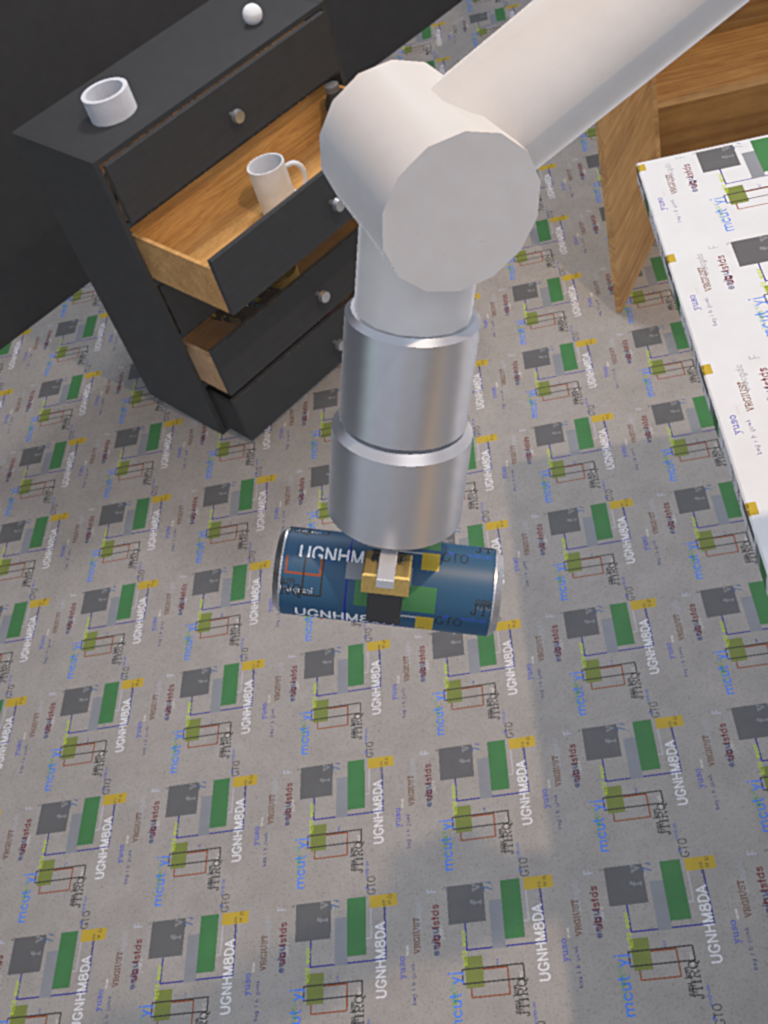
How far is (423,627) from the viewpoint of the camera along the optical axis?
668mm

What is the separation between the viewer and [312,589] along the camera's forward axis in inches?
25.79

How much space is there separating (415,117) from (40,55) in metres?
2.61

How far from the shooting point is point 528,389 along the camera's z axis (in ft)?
7.97

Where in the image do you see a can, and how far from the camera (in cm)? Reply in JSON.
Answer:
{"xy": [436, 586], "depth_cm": 65.1}

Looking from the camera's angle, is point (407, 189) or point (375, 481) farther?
point (375, 481)

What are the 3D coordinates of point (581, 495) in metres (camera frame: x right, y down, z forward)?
(0.386, -0.032, 2.197)

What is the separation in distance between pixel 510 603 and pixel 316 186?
2.853 feet

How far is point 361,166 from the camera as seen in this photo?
508 mm

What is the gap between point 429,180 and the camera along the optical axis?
486mm

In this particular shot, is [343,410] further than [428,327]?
Yes

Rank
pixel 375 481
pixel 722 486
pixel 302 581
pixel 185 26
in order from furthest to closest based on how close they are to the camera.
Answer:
pixel 185 26 > pixel 722 486 > pixel 302 581 > pixel 375 481

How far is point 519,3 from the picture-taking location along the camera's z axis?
3.63 m

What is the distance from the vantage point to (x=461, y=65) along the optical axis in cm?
50.8

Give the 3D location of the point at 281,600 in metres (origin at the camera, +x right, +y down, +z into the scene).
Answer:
(-0.060, 0.052, 0.660)

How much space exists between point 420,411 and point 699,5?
0.727 ft

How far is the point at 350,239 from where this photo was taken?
2482mm

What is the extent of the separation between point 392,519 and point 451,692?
1406 millimetres
